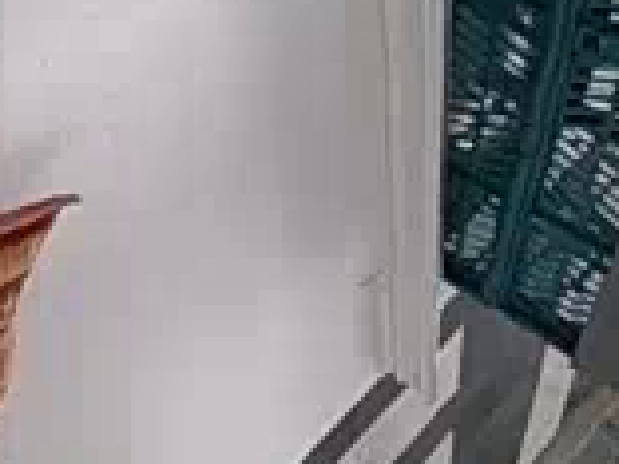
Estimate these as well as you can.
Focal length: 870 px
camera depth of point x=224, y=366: 479 millimetres
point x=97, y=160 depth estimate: 319 millimetres
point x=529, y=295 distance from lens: 526 millimetres
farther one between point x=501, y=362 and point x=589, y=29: point x=501, y=362
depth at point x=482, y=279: 544 millimetres
